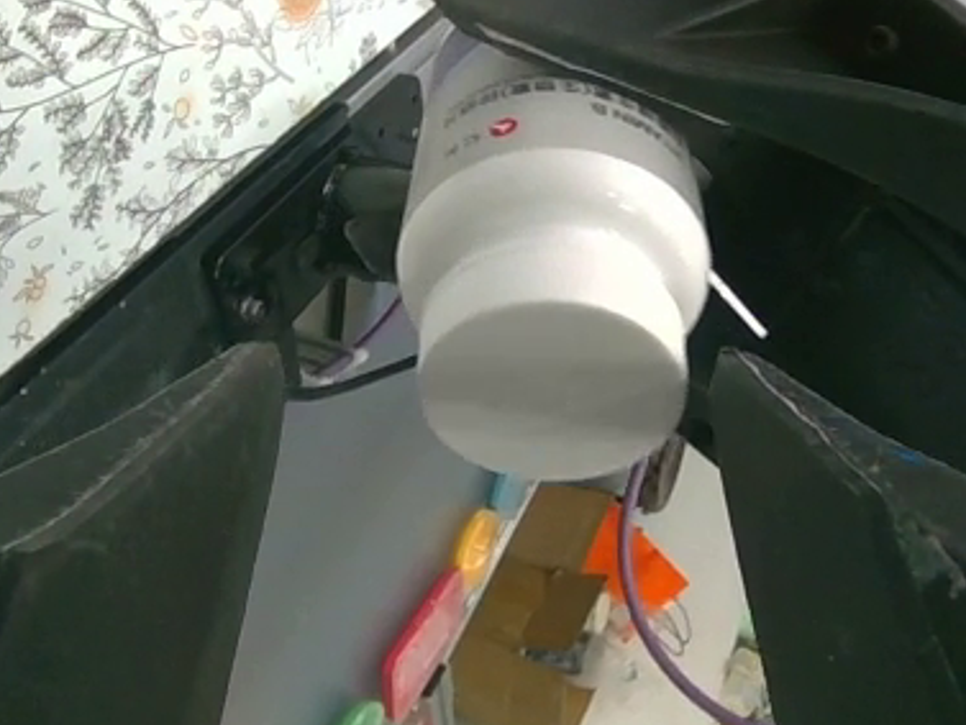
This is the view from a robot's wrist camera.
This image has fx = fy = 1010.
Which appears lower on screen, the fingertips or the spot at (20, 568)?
The spot at (20, 568).
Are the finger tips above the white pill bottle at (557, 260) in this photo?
No.
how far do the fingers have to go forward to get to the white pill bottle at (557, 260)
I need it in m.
Approximately 0.006m.
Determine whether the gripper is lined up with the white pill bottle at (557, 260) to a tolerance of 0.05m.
yes
